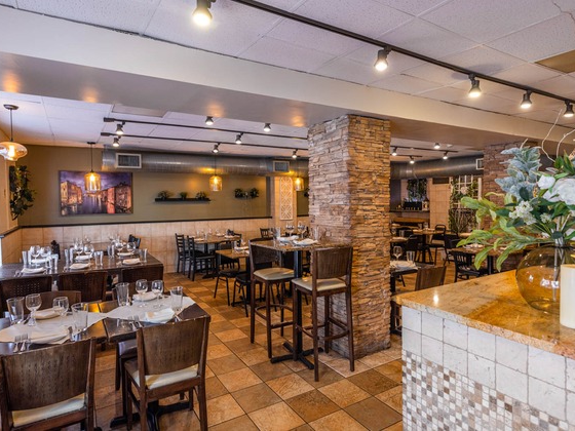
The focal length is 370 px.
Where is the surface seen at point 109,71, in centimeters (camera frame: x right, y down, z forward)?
(-127, -103, 258)

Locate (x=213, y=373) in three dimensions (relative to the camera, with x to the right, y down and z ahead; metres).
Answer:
(-0.72, 1.51, 3.50)

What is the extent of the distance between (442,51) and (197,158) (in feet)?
19.8

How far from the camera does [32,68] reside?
2.49 m

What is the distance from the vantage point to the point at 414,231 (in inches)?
384

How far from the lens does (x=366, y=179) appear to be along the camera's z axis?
401cm

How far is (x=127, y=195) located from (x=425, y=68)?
275 inches

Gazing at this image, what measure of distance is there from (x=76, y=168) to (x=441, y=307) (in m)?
7.96

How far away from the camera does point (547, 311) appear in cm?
166

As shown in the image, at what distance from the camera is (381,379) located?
3413 millimetres

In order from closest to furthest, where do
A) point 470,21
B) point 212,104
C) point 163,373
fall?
point 163,373
point 470,21
point 212,104

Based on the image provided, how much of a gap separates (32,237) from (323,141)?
6322 mm

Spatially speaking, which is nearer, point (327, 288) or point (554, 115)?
point (327, 288)

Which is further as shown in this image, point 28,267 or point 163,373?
point 28,267

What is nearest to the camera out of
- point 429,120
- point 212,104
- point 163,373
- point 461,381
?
point 461,381

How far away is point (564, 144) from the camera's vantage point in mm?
6179

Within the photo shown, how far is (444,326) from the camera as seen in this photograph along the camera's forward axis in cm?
174

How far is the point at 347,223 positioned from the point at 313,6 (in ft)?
7.22

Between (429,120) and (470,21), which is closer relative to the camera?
(470,21)

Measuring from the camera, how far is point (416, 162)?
1041cm

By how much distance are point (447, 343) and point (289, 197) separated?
8.84 m

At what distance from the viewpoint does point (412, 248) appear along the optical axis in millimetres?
7872

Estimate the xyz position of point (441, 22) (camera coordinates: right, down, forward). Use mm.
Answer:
(1055, -1333, 2534)
